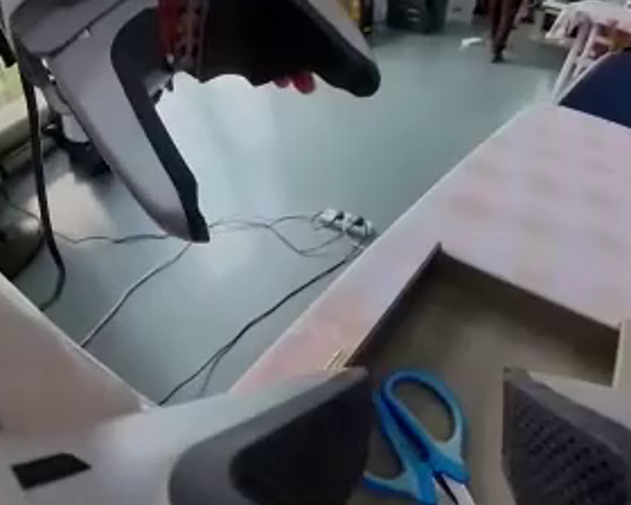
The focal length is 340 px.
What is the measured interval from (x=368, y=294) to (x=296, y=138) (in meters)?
1.730

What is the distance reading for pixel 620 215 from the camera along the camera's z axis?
263 millimetres

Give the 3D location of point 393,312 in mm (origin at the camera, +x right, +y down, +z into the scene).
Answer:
(47, 38, 212)

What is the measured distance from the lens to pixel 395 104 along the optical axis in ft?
6.713

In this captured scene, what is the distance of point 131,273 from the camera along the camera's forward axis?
1368 mm

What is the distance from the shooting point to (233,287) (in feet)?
4.120

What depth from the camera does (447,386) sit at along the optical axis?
0.202 meters

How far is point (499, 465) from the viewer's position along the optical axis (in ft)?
0.538

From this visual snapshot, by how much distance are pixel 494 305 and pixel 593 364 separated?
0.081 meters

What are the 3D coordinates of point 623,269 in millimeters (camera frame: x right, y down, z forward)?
(269, 25, 224)

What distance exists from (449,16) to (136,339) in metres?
4.667

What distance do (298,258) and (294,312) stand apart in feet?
0.741

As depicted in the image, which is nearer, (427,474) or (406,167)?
(427,474)

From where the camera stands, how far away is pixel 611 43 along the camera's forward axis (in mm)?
1475

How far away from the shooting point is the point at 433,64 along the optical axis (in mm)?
2510

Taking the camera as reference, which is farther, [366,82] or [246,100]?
[246,100]

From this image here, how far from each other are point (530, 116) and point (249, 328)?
100.4 centimetres

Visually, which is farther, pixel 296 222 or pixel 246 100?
pixel 246 100

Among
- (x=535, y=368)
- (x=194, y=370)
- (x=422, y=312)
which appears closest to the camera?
(x=535, y=368)

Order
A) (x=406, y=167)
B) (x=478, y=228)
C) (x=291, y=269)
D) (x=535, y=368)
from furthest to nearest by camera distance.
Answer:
(x=406, y=167) > (x=291, y=269) > (x=478, y=228) > (x=535, y=368)

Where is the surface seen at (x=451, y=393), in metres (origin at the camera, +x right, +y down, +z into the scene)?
(0.078, 0.090, 0.195)

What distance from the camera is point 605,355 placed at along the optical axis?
16.7 cm

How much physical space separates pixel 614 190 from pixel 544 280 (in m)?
0.185
